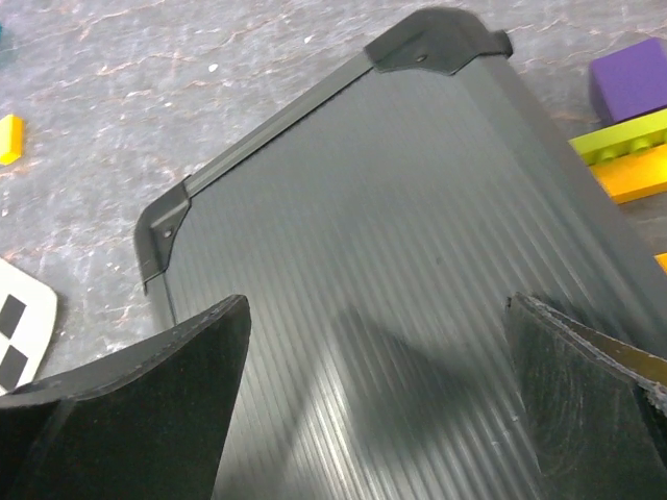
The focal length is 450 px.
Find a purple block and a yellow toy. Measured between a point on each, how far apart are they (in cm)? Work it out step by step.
Purple block: at (634, 80), depth ≈ 22.0 cm
Yellow toy: at (8, 127), depth ≈ 48.7 cm
Offset across the image ≈ 53.4 cm
Depth offset = 48.7 - 22.0 = 26.7 cm
Distance = √(offset across the image² + depth offset²) = √(53.4² + 26.7²) = 59.7 cm
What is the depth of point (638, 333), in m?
0.138
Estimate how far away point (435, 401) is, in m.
0.156
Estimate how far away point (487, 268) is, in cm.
16.0
